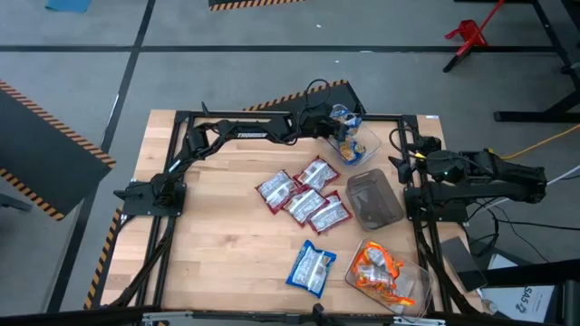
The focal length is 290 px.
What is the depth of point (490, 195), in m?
0.86
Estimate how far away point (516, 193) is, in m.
0.83
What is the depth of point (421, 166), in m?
0.81
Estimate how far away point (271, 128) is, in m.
0.84
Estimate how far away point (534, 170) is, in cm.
75.5
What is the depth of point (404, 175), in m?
0.80
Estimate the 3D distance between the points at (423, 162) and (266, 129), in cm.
44.8
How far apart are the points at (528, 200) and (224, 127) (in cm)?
88.4
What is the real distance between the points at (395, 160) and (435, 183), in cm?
17.5
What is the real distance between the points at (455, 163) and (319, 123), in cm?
40.2
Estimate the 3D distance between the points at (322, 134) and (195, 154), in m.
0.40
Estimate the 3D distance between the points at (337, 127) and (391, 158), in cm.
18.8
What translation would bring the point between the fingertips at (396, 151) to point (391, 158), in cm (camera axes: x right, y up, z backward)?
-2.7, -2.0, 2.7
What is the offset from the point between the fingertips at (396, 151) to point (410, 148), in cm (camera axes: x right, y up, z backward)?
4.2, 0.9, 0.1
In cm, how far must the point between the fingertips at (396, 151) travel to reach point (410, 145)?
4.4
